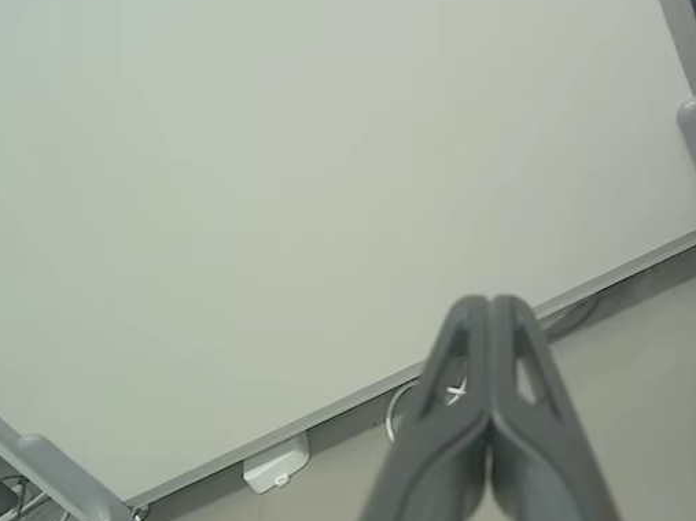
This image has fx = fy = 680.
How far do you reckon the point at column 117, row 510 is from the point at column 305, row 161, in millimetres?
615 millimetres.
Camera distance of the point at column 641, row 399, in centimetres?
71.2 centimetres.
